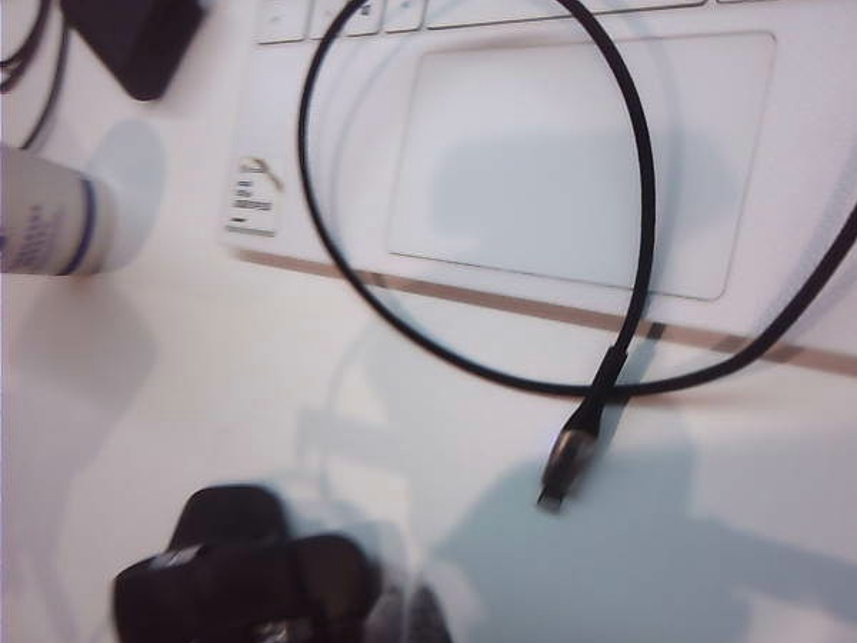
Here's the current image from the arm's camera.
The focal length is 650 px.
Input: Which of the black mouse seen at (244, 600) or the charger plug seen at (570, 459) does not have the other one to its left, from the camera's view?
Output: The black mouse.
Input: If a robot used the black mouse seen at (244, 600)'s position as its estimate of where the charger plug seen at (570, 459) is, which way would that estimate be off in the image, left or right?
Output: Left.
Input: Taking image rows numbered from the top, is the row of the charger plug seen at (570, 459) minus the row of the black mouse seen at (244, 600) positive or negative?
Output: Negative.
